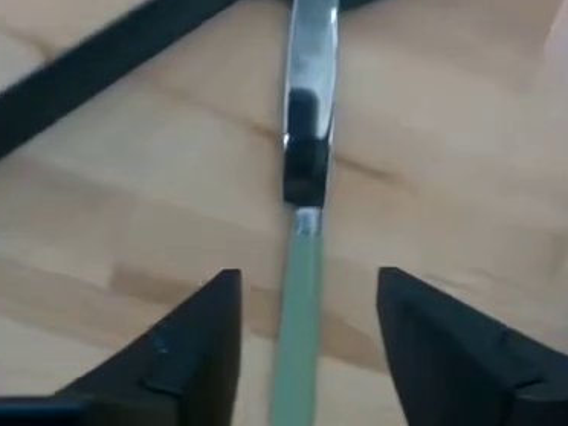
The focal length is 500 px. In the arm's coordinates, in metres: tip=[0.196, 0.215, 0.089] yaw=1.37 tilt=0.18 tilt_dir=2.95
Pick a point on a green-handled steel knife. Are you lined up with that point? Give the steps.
Green-handled steel knife: at (303, 213)
Going straight down, the gripper lands at: (300, 212)
Offset right in the image ≈ 0.001 m
Offset up in the image ≈ -0.001 m
Image right, in the arm's axes = (cos(yaw), sin(yaw)) = (cos(1.37), sin(1.37)) = (0.199, 0.980)
Image up, in the arm's axes = (-sin(yaw), cos(yaw)) = (-0.980, 0.199)
Move = offset right * image right + offset up * image up = 0.001 * (0.199, 0.980) + (-0.001) * (-0.980, 0.199) = (0.001, 0.001) m
Goal = tip + move = (0.196, 0.215) + (0.001, 0.001) = (0.197, 0.216) m
Length of the move = sqrt(0.001^2 + 0.001^2) = 0.001 m
Lined up (within 0.02 m)? 0.001 < 0.02, so yes
